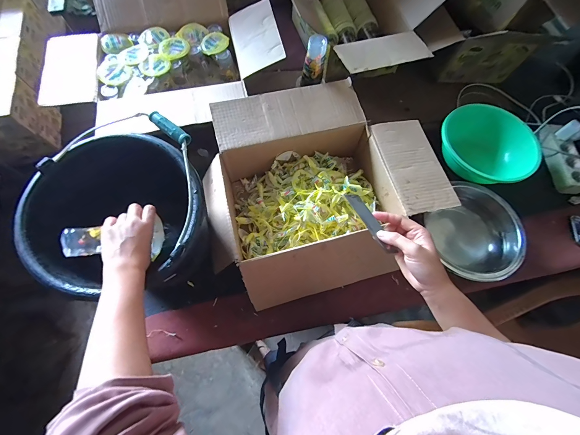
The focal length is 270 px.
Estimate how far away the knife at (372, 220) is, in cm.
38.4
